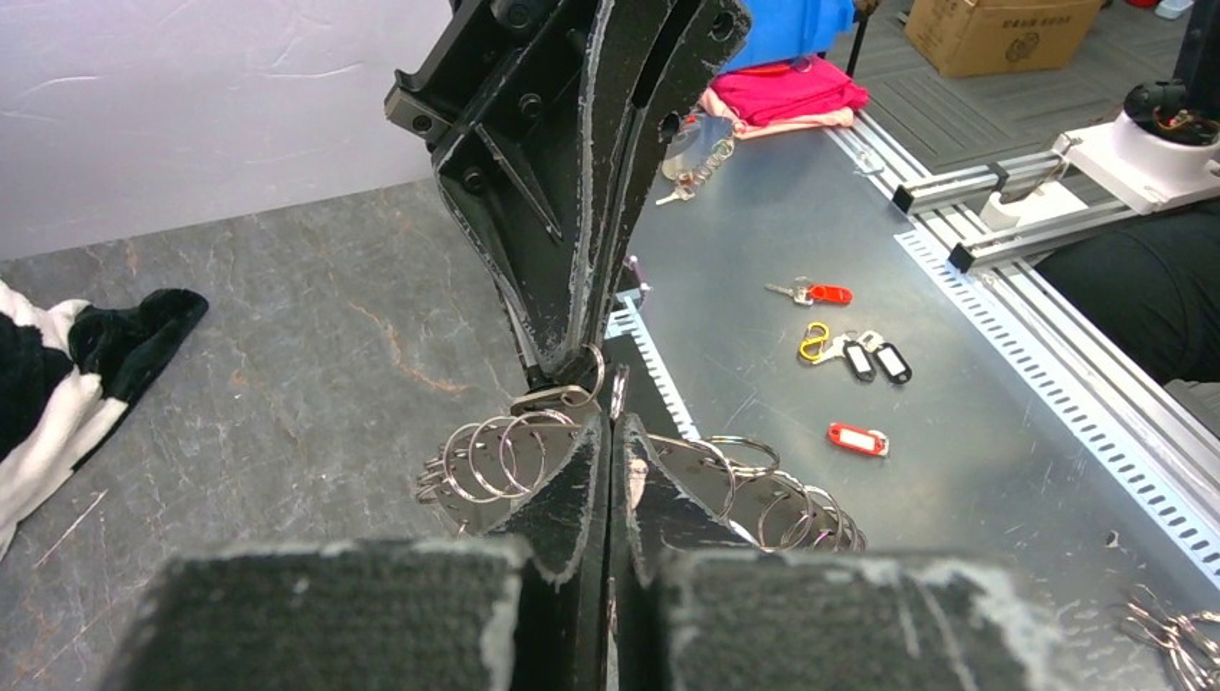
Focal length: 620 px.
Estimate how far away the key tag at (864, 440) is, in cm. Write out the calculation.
Real size ≈ 5.4 cm
Edges: (828, 433), (888, 446)
Size in pixels = sqrt((888 - 828)^2 + (446 - 433)^2) = 61 px
Distance from the camera = focal length * real size / size in pixels = 620 * 5.4 / 61 = 54.9 cm
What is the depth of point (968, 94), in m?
2.570
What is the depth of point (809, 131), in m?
0.884
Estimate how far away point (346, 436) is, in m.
0.561
